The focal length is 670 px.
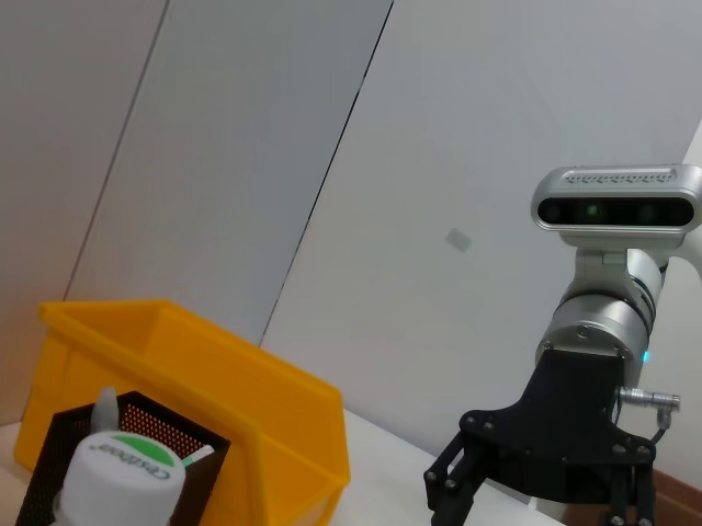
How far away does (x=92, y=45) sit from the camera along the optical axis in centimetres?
45.9

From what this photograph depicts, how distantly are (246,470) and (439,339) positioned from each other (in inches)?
19.54

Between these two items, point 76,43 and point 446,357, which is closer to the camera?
point 76,43

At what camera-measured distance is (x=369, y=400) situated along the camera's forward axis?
90.1 centimetres

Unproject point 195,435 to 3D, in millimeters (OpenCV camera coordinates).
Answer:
(-89, 102, 402)

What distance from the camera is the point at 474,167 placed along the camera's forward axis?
851 mm

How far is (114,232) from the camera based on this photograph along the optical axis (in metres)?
0.56

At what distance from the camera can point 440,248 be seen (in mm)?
867

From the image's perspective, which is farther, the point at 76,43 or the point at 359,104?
the point at 359,104

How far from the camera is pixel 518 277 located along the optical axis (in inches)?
33.07

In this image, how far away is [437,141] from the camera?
0.86 meters

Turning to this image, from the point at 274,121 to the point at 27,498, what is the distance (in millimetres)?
470

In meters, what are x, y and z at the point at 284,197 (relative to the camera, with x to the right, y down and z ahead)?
(-0.072, -0.084, 0.816)

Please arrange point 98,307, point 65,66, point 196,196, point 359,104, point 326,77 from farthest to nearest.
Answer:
1. point 359,104
2. point 326,77
3. point 196,196
4. point 98,307
5. point 65,66

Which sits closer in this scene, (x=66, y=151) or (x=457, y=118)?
(x=66, y=151)

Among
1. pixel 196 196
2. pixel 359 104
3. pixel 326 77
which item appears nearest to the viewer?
pixel 196 196

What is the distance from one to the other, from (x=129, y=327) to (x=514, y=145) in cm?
52.1

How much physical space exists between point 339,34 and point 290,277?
329 millimetres

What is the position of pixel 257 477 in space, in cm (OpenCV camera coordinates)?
(-5.2, 12.8, 40.7)

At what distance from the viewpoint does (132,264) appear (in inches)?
23.45

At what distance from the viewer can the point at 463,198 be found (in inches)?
33.71

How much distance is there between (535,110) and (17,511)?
69.1 cm

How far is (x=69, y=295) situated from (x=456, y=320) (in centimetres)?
49.1
